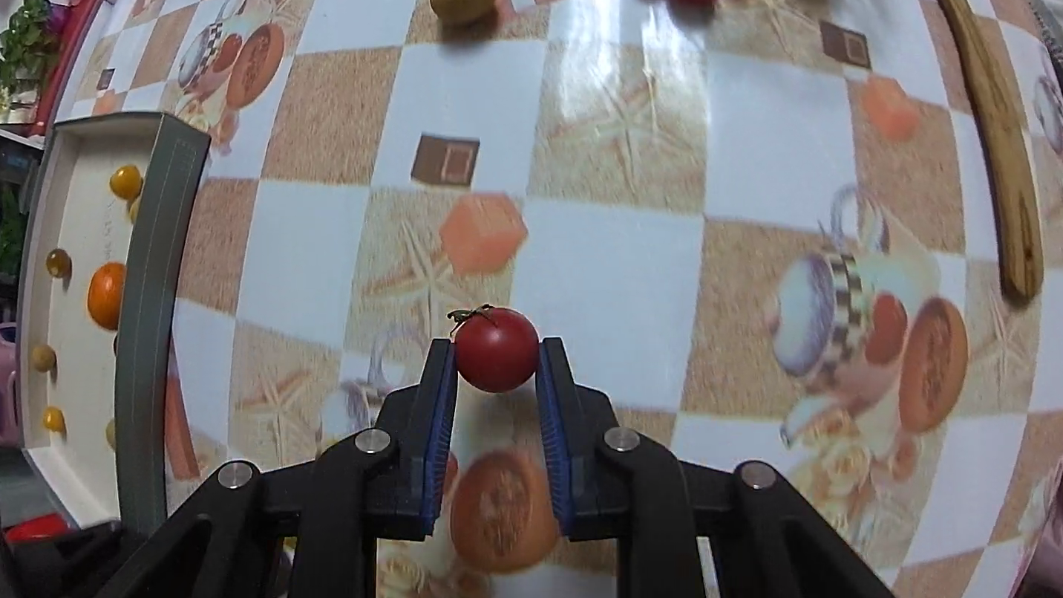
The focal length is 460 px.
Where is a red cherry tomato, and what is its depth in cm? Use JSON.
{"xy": [494, 340], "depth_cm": 11.5}
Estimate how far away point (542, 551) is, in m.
0.138
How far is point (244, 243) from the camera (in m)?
0.194
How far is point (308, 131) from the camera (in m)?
0.194
